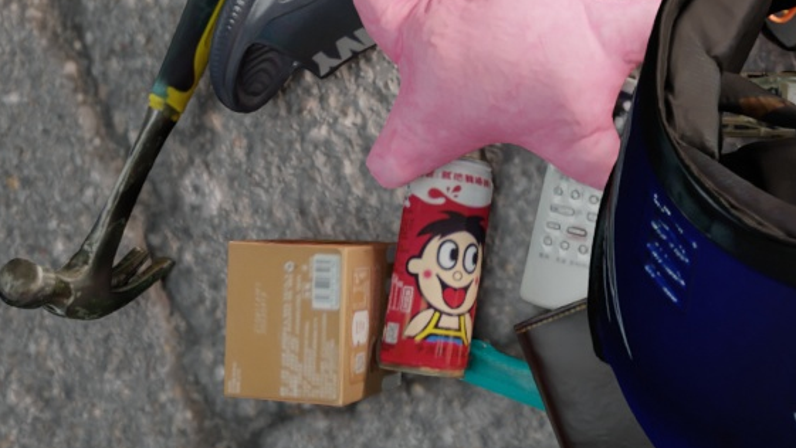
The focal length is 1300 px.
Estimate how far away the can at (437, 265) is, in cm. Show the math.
Edges: (455, 159), (421, 375)
Real size parallel to the image plane ≈ 13.3 cm
Size in pixels = sqrt((455 - 421)^2 + (375 - 159)^2) = 219 px
Distance from the camera = focal length * real size / size in pixels = 1300 * 13.3 / 219 = 78.9 cm
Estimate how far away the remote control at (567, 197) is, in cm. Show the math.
Edges: (627, 77), (573, 302)
Real size parallel to the image plane ≈ 14.2 cm
Size in pixels = sqrt((627 - 573)^2 + (302 - 77)^2) = 231 px
Distance from the camera = focal length * real size / size in pixels = 1300 * 14.2 / 231 = 79.9 cm
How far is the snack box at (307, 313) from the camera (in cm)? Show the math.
Edges: (225, 322), (382, 322)
Real size parallel to the image plane ≈ 9.6 cm
Size in pixels = 382 - 225 = 157 px
Distance from the camera = focal length * real size / size in pixels = 1300 * 9.6 / 157 = 79.5 cm
